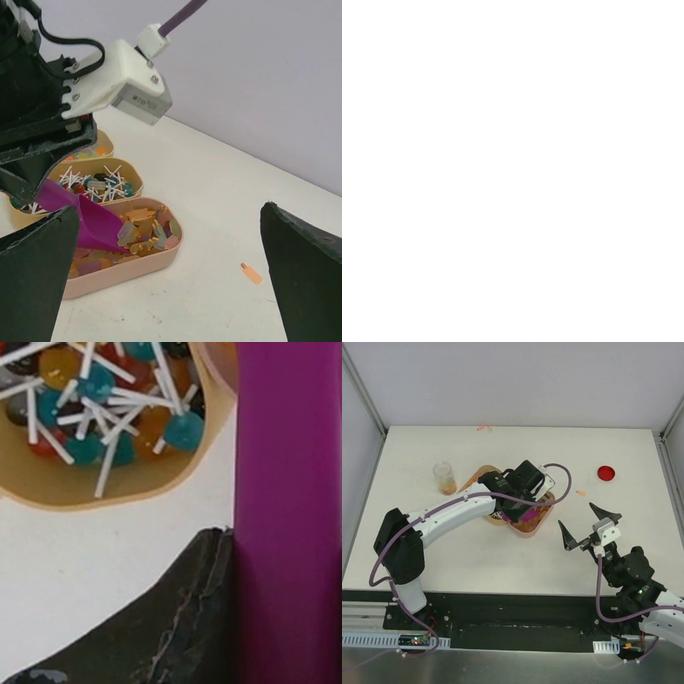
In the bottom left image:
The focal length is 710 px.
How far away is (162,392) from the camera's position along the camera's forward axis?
24.7 centimetres

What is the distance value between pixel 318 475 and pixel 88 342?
0.453ft

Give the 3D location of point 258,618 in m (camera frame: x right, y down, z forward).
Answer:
(0.016, 0.019, 0.126)

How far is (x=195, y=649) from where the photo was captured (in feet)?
0.285

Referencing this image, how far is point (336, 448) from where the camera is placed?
5.17 inches

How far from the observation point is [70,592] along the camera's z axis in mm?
348

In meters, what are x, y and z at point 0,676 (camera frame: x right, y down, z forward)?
(-0.085, 0.084, 0.393)

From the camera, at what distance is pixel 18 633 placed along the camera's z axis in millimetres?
372

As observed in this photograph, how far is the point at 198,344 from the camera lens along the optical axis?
21.6cm

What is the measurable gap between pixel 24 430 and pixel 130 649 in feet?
0.718

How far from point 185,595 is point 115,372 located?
0.534 feet

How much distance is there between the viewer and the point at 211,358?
21.7 centimetres

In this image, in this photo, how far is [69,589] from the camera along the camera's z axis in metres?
0.348

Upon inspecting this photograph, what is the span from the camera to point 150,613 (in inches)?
3.91

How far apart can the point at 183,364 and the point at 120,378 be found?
25 mm

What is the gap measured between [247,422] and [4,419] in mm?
171

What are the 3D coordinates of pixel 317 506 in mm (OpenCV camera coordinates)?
(27, -1, 128)
